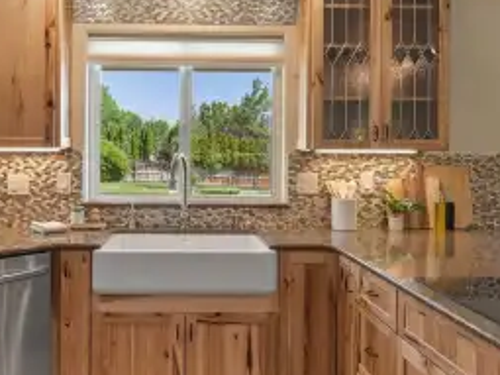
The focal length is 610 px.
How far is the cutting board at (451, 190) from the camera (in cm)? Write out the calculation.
Opposite edges: (457, 165), (457, 228)
Physical size ≈ 35.3 cm
Apparent size = 228 − 165 = 63 px
Distance from the camera = focal length × physical size ÷ apparent size = 610 × 35.3 ÷ 63 = 341.8 cm
